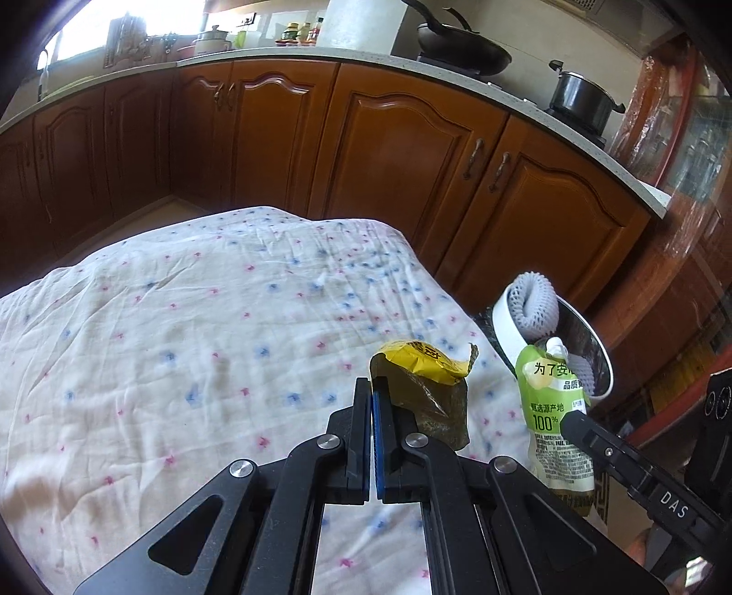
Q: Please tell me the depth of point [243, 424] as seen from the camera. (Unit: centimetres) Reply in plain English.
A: Estimated at 18.4 centimetres.
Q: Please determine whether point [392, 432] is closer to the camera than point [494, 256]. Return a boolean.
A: true
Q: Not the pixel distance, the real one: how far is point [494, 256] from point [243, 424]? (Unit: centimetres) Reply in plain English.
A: 76.2 centimetres
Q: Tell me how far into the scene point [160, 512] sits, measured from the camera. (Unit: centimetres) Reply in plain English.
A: 11.6 centimetres from the camera.
